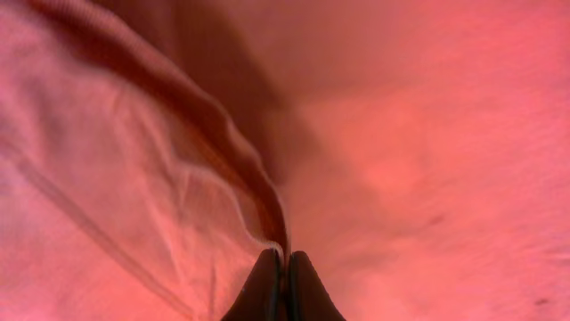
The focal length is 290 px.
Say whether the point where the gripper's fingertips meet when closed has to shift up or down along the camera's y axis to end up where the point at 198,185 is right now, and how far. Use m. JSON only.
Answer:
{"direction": "up", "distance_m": 0.024}

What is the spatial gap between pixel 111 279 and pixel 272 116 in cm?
9.6

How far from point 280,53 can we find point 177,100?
0.045m

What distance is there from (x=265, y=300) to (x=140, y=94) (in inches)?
3.52

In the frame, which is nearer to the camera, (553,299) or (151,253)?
(151,253)

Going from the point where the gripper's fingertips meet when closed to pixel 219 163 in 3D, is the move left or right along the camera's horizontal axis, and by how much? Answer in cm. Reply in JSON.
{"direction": "left", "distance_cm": 2.5}

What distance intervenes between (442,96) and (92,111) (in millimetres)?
143

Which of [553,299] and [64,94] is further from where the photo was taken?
[553,299]

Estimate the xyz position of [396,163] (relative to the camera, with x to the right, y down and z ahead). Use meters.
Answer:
(0.050, 0.002, 0.126)

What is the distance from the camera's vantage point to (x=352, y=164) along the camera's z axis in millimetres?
124

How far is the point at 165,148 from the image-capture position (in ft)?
0.366

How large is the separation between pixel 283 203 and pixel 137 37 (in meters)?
0.085

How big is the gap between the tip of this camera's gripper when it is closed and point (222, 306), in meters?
0.043

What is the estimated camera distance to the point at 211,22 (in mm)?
114

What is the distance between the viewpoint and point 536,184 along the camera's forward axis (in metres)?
0.133

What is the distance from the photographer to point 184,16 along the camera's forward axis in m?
0.112

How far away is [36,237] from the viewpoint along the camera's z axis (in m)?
0.115

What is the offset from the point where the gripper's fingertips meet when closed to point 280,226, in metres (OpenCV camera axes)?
(0.000, -0.006, 0.027)

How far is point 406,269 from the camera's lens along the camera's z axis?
131mm

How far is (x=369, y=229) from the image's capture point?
127mm

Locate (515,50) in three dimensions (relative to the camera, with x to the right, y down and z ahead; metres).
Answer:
(0.100, -0.047, 0.123)

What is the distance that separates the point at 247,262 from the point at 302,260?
0.042 meters

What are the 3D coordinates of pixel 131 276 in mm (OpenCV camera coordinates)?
(-64, 50, 121)

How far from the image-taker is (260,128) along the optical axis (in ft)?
0.387

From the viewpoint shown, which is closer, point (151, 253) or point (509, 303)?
point (151, 253)
